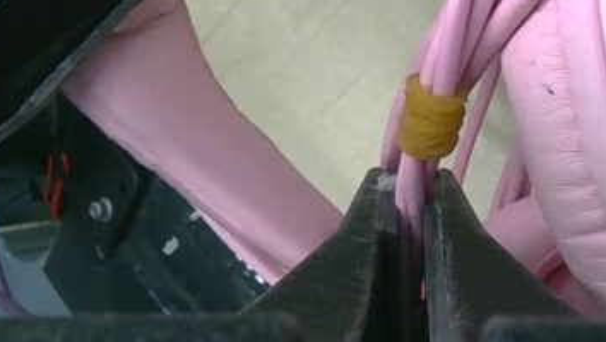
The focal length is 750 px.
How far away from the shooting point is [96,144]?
1.485ft

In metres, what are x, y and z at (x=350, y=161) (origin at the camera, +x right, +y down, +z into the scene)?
(0.022, -0.005, 0.340)

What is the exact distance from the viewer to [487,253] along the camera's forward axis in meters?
0.097

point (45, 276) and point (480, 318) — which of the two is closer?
point (480, 318)

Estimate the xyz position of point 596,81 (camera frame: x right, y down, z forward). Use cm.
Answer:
(4.0, -1.2, 9.6)

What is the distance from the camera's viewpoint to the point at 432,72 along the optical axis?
107mm

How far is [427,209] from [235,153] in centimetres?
8.4

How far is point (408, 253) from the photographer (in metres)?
0.111

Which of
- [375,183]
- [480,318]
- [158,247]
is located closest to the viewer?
[480,318]

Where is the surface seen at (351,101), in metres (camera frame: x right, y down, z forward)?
(0.023, -0.031, 0.335)

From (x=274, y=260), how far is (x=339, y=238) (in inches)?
3.35

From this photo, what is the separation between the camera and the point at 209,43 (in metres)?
0.395

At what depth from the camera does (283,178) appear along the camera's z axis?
19.4cm

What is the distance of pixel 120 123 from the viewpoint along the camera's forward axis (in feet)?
0.624

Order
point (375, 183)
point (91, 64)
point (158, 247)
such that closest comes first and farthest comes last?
point (375, 183) → point (91, 64) → point (158, 247)

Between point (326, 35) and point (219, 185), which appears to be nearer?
point (219, 185)

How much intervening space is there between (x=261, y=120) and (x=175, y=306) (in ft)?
0.389

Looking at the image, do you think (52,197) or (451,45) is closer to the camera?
(451,45)

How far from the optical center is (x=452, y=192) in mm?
123

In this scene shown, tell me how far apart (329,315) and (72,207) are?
1.366ft

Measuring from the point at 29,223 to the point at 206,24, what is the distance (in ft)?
0.631

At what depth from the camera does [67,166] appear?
18.51 inches

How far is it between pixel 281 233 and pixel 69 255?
1.064ft
